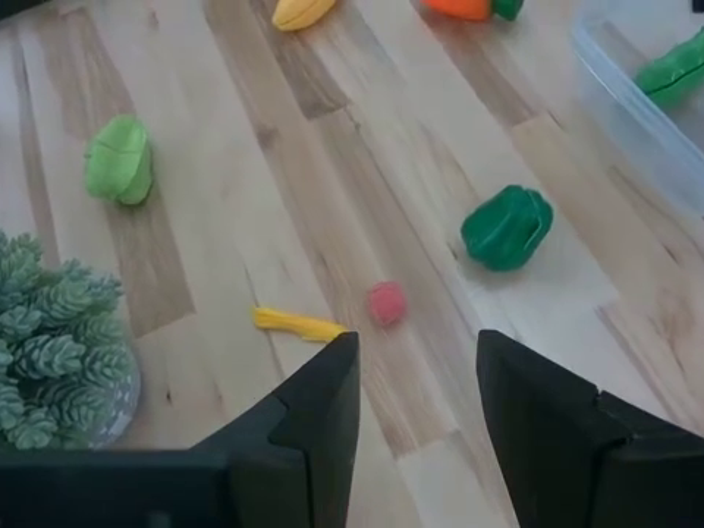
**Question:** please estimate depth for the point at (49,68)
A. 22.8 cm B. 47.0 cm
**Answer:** B. 47.0 cm

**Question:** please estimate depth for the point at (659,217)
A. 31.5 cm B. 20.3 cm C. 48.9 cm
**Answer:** A. 31.5 cm

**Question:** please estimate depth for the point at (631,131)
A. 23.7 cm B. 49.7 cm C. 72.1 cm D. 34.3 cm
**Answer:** D. 34.3 cm

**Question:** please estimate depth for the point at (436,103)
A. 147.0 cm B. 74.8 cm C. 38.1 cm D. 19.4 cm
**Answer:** C. 38.1 cm

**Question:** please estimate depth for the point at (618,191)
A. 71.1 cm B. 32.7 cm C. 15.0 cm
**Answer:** B. 32.7 cm

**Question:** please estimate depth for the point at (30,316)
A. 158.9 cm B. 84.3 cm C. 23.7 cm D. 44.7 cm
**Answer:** C. 23.7 cm

